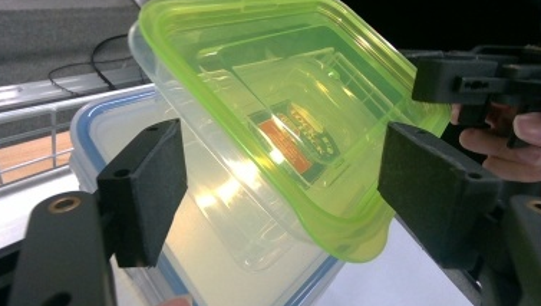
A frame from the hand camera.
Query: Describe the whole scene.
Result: A clear plastic container with a green lid is tilted between two black gripper jaws, above another translucent container with a blue rim. A person's fingers are visible at the right, near part of the black gripper hardware. A white wire rack and a dark cable are in the background at the left.
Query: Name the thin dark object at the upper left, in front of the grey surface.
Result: A black cable
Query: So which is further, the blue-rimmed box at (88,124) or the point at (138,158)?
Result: blue-rimmed box at (88,124)
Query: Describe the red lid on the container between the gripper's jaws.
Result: The lid there is not red; it is a translucent lime green.
